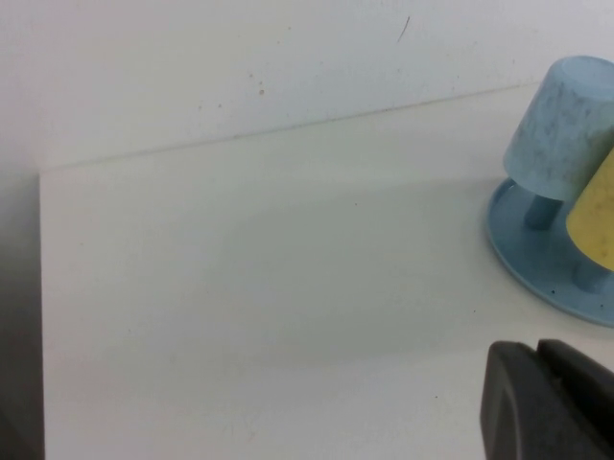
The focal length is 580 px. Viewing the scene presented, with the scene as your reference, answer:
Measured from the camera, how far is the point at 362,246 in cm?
50.4

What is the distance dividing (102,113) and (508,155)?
365 mm

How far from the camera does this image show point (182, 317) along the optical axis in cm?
44.9

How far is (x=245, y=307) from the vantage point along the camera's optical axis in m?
0.46

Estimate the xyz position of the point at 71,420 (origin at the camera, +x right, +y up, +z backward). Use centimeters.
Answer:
(-15.3, -12.1, -38.6)

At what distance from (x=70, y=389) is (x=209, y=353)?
0.317 ft

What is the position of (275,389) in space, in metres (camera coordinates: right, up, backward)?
(-0.019, -0.106, -0.403)

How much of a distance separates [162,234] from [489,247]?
0.940ft

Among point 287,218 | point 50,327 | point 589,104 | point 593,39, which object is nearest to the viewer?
point 589,104

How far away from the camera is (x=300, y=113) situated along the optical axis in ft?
2.01

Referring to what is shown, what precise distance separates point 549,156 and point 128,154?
392 mm

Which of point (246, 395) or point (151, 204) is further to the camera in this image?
point (151, 204)

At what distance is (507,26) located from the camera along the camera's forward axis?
2.018 feet

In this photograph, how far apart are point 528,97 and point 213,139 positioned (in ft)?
1.21

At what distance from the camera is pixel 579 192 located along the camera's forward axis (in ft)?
1.39

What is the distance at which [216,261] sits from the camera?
0.49 meters

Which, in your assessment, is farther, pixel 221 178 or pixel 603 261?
pixel 221 178

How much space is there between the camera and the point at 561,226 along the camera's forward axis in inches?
19.81

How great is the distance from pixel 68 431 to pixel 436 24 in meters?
0.49

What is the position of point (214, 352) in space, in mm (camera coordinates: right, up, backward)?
(-65, -84, -425)

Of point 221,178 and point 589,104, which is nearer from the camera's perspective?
point 589,104

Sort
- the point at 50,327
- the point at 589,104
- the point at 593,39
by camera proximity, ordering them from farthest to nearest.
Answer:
the point at 593,39 > the point at 50,327 > the point at 589,104

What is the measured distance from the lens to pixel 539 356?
0.337ft
